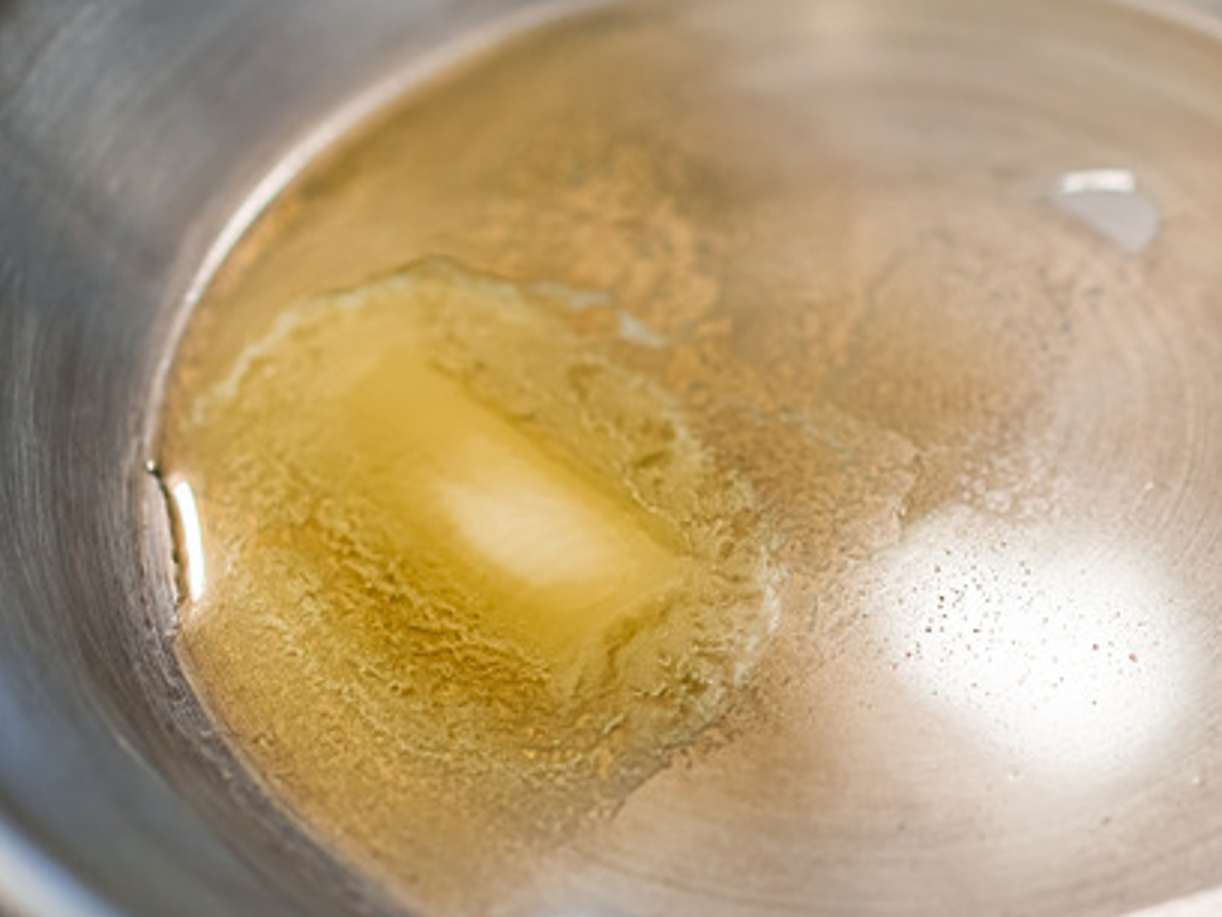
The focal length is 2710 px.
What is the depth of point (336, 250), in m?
0.325
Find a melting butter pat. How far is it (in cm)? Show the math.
Position in the image: (456, 573)
Endpoints: (324, 298), (582, 819)
Span in the image = √((582 - 324)² + (819 - 298)²) = 581 px
True span ≈ 6.2 cm
Distance = focal length · true span / span in the image = 2710 · 6.2 / 581 = 28.9 cm
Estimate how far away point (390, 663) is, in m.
0.283
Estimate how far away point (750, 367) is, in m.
0.309
